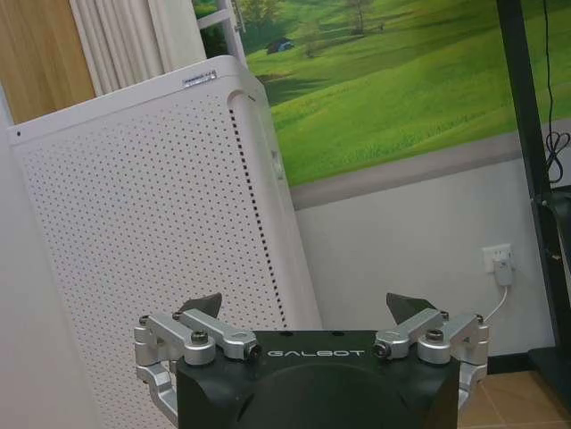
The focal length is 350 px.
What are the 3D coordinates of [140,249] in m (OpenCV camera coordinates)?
(-0.320, 0.065, 0.766)

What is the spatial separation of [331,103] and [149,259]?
29.95 inches

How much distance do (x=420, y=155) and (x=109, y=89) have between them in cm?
102.9

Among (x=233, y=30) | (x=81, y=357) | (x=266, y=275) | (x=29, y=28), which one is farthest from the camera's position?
(x=233, y=30)

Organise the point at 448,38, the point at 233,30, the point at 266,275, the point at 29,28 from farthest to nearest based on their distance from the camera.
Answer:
the point at 233,30 → the point at 448,38 → the point at 29,28 → the point at 266,275

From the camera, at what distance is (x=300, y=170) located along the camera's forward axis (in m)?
1.22

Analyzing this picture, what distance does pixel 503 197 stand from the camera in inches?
43.42

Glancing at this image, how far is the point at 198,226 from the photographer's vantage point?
733 millimetres

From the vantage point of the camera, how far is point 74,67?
1078 mm

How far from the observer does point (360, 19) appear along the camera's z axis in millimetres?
1103

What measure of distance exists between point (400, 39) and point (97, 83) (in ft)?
3.21

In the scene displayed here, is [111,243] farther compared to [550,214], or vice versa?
[550,214]

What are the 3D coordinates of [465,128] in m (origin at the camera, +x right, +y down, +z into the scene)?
(0.557, -0.286, 1.093)

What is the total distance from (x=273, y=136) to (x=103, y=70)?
25.75 inches

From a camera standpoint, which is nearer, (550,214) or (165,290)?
(165,290)

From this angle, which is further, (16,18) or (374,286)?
(374,286)

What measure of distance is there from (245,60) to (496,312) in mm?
1191

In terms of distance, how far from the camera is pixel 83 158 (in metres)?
0.76

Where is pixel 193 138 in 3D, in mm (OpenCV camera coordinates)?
(-189, -163, 706)

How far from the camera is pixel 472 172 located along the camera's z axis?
1.11m

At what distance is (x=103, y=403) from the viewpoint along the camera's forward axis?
84.8 centimetres

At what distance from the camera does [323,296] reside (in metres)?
1.27
